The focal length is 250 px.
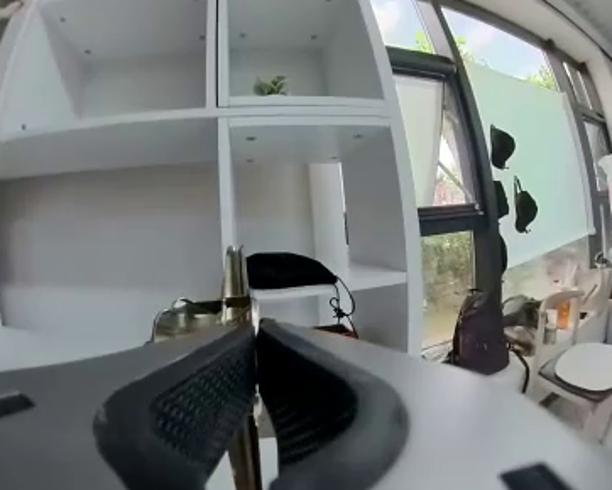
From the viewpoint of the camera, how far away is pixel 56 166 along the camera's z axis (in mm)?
388

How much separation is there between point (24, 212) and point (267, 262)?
2.474 ft

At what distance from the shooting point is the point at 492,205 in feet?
3.892

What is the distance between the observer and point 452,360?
1122 millimetres

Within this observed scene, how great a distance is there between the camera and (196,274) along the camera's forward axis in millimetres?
622

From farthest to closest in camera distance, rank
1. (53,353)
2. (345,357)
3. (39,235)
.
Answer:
(39,235)
(53,353)
(345,357)

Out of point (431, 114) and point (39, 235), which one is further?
point (431, 114)

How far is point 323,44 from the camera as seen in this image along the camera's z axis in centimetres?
53.9

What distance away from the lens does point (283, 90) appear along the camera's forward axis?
1.303 feet

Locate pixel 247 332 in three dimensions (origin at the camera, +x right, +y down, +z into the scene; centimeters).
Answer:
(-2.3, 3.6, 10.3)

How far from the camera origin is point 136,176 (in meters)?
0.561

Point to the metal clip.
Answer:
[235, 279]

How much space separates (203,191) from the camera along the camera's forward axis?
612 mm

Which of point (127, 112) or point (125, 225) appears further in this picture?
point (125, 225)

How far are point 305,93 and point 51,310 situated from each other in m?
0.936

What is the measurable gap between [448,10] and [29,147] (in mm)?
2307

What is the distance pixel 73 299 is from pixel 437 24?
2129mm

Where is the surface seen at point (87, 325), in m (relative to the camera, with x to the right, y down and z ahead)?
(-0.583, 0.250, 0.549)
